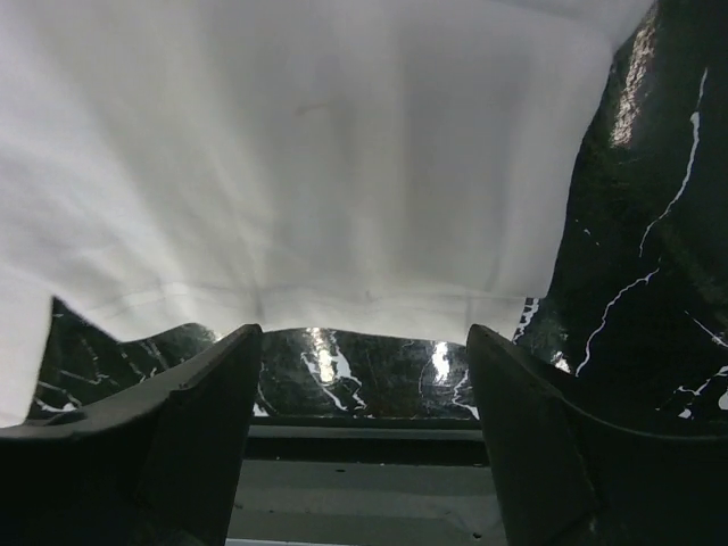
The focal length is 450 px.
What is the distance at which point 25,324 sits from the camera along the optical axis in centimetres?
18.0

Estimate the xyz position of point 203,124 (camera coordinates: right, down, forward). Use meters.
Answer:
(-0.044, -0.041, 0.118)

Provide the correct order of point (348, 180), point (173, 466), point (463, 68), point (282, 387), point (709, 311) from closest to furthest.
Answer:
point (173, 466) → point (463, 68) → point (348, 180) → point (709, 311) → point (282, 387)

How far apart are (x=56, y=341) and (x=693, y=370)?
259 mm

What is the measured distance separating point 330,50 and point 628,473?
0.101 metres

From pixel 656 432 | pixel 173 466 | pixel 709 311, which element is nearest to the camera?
pixel 656 432

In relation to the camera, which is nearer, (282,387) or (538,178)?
(538,178)

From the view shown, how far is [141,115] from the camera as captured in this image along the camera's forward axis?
0.386 ft

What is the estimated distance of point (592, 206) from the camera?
0.125 metres

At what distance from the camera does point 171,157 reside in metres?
0.125

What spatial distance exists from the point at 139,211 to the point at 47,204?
0.030m

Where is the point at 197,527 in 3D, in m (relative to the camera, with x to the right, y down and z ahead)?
(-0.037, 0.053, 0.094)

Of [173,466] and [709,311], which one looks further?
[709,311]

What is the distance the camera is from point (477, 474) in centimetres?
23.4

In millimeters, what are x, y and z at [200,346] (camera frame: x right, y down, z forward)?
(-69, 28, 182)

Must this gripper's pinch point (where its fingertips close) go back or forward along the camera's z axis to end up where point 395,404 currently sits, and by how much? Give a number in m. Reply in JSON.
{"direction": "forward", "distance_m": 0.050}

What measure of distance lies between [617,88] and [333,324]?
0.114m

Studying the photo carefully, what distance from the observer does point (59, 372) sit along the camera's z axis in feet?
0.668

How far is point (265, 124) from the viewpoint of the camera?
11.7 centimetres

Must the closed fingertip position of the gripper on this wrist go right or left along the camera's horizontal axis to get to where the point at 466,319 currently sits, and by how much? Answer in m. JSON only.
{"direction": "right", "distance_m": 0.037}

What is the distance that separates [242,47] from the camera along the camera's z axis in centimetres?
10.5

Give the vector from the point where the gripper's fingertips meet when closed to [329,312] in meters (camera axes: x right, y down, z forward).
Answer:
(-0.012, -0.007, 0.013)

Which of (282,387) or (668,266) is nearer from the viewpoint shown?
(668,266)

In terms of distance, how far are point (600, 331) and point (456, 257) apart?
0.063 meters

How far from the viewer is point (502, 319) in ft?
0.518

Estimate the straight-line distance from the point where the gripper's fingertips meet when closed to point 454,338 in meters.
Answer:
0.038

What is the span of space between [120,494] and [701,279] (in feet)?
0.537
